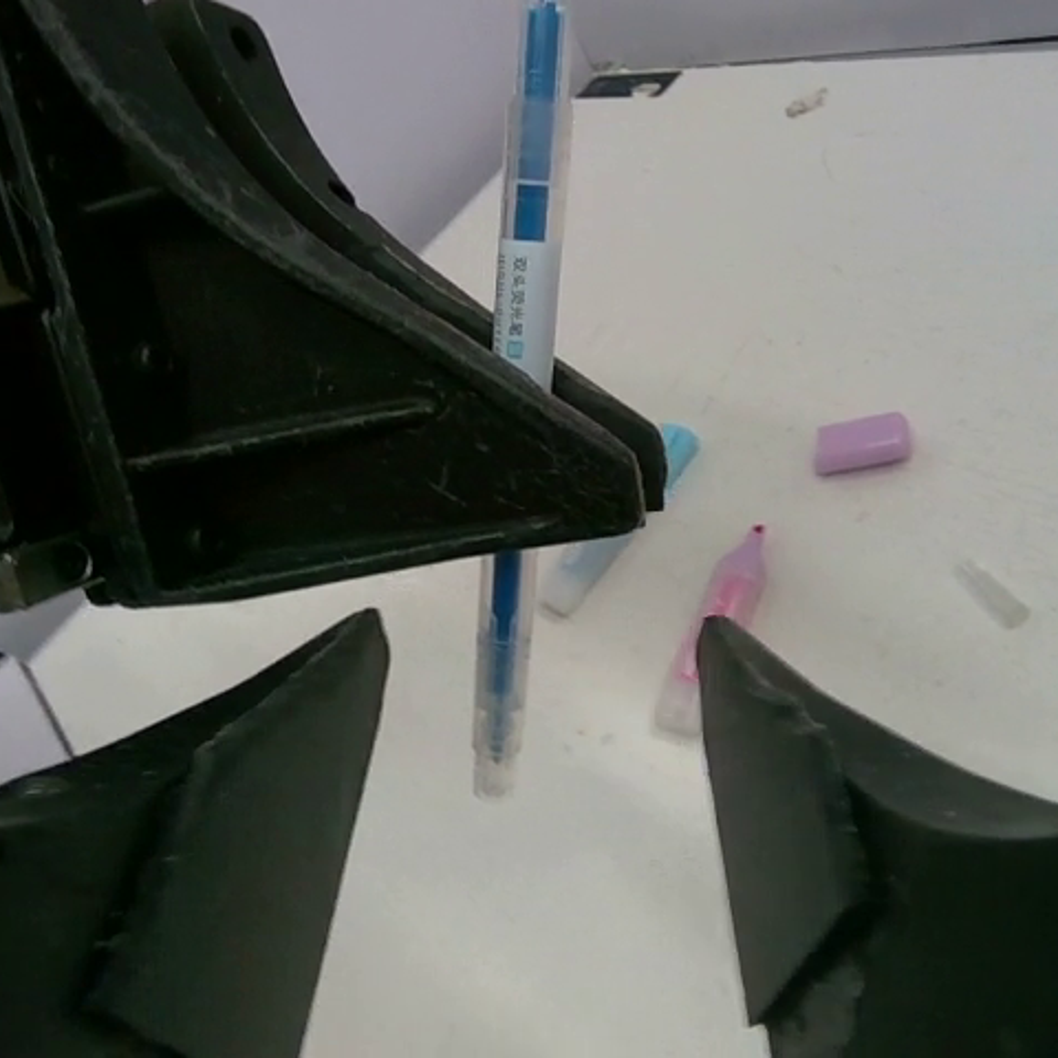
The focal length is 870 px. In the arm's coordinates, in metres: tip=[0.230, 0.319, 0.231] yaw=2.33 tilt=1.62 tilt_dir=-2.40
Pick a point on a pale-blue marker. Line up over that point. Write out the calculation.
Pale-blue marker: at (583, 563)
Where the gripper would land: (539, 637)
Offset right in the picture ≈ -0.087 m, ignoring height (the point only appears right of the landing spot because of the viewpoint)
Offset up in the picture ≈ 0.199 m
Picture right, in the arm's axes = (cos(yaw), sin(yaw)) = (cos(2.33), sin(2.33)) = (-0.688, 0.725)
Picture up, in the arm's axes = (-sin(yaw), cos(yaw)) = (-0.725, -0.688)
Move = offset right · picture right + offset up · picture up = -0.087 · (-0.688, 0.725) + 0.199 · (-0.725, -0.688) = (-0.084, -0.200) m
Target = tip + move = (0.230, 0.319) + (-0.084, -0.200) = (0.146, 0.119) m
Length of the move = √((-0.084)² + (-0.200)²) = 0.217 m
Already lined up (within 0.02 m)? 0.217 ≥ 0.02, so no
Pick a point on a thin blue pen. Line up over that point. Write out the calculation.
Thin blue pen: at (538, 131)
Where the gripper would land: (539, 637)
Offset right in the picture ≈ 0.031 m
Offset up in the picture ≈ 0.043 m
Picture right, in the arm's axes = (cos(yaw), sin(yaw)) = (cos(2.33), sin(2.33)) = (-0.688, 0.725)
Picture up, in the arm's axes = (-sin(yaw), cos(yaw)) = (-0.725, -0.688)
Move = offset right · picture right + offset up · picture up = 0.031 · (-0.688, 0.725) + 0.043 · (-0.725, -0.688) = (-0.053, -0.007) m
Target = tip + move = (0.230, 0.319) + (-0.053, -0.007) = (0.177, 0.312) m
Length of the move = √((-0.053)² + (-0.007)²) = 0.053 m
Already lined up (within 0.02 m)? 0.053 ≥ 0.02, so no
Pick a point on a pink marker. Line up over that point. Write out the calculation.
Pink marker: at (739, 574)
Where the gripper would land: (539, 637)
Offset right in the picture ≈ -0.008 m, ignoring height (the point only appears right of the landing spot because of the viewpoint)
Offset up in the picture ≈ 0.161 m
Picture right, in the arm's axes = (cos(yaw), sin(yaw)) = (cos(2.33), sin(2.33)) = (-0.688, 0.725)
Picture up, in the arm's axes = (-sin(yaw), cos(yaw)) = (-0.725, -0.688)
Move = offset right · picture right + offset up · picture up = -0.008 · (-0.688, 0.725) + 0.161 · (-0.725, -0.688) = (-0.111, -0.117) m
Target = tip + move = (0.230, 0.319) + (-0.111, -0.117) = (0.119, 0.202) m
Length of the move = √((-0.111)² + (-0.117)²) = 0.161 m
Already lined up (within 0.02 m)? 0.161 ≥ 0.02, so no
